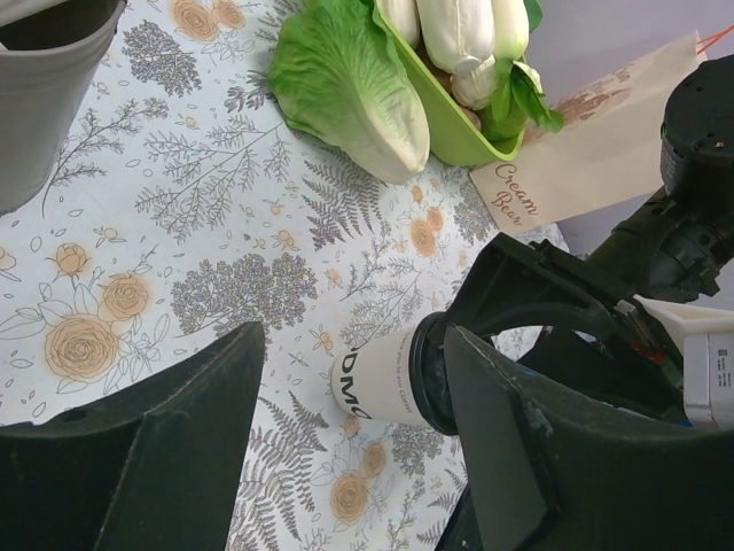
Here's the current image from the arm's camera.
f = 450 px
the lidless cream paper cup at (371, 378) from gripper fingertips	20 cm
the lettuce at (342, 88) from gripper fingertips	31 cm
